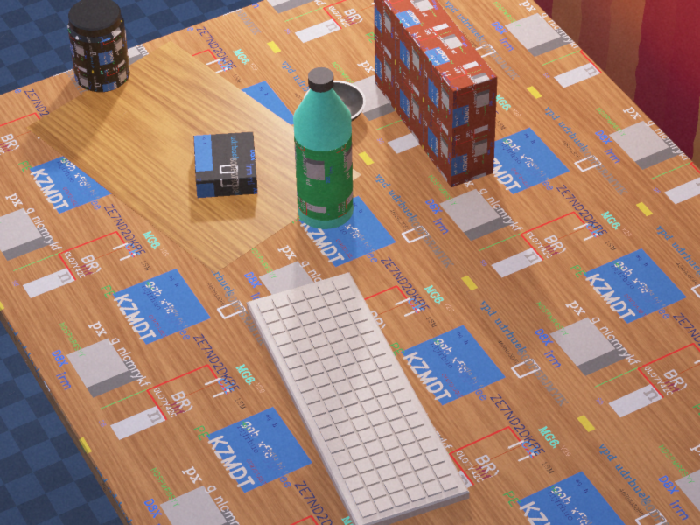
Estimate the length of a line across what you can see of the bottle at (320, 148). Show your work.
True size ≈ 6.6 cm
Opposite edges: (295, 149), (351, 147)
Apparent size = √((351 - 295)² + (149 - 147)²) = 56 px
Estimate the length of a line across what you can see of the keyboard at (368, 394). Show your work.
True size ≈ 13.3 cm
Opposite edges: (305, 426), (405, 376)
Apparent size = √((405 - 305)² + (426 - 376)²) = 112 px
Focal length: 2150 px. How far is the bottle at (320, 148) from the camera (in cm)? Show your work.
Depth = focal length · true size / apparent size = 2150 · 6.6 / 56 = 253.4 cm
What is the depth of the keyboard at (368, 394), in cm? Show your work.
Depth = focal length · true size / apparent size = 2150 · 13.3 / 112 = 255.3 cm
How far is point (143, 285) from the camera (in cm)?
257.0
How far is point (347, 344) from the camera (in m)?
2.479
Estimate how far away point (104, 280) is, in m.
2.577
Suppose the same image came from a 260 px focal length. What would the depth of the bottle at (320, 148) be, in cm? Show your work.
Depth = focal length · true size / apparent size = 260 · 6.6 / 56 = 30.6 cm
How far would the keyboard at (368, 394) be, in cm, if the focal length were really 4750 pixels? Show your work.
Depth = focal length · true size / apparent size = 4750 · 13.3 / 112 = 564.1 cm
